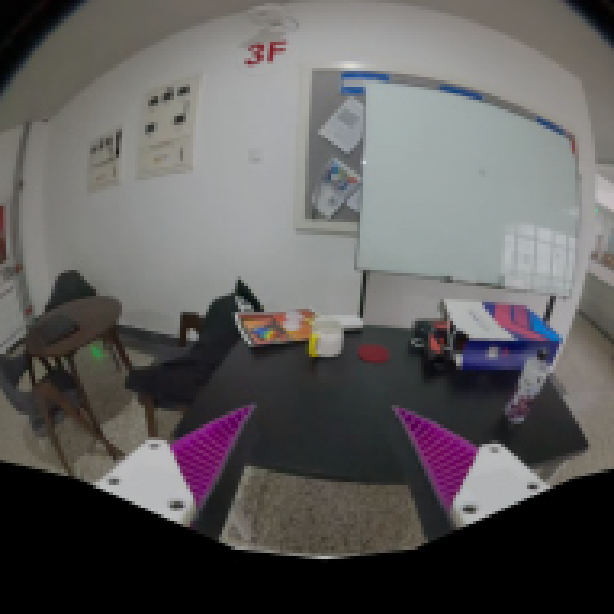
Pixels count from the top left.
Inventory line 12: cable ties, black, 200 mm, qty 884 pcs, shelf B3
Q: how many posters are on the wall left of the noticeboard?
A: Two
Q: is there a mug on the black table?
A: Yes, there is.
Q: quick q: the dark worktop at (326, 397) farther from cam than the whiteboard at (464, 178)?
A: No.
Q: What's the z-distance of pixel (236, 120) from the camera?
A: 140.3 cm.
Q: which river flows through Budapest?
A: The Danube flows through Budapest.
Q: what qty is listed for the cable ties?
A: 884 pcs
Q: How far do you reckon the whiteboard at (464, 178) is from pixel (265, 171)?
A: 109.6 cm.
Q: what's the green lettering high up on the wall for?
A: The lettering on the wall is red, not green, and it looks like a floor marking.
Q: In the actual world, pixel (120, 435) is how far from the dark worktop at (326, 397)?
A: 151.5 cm.
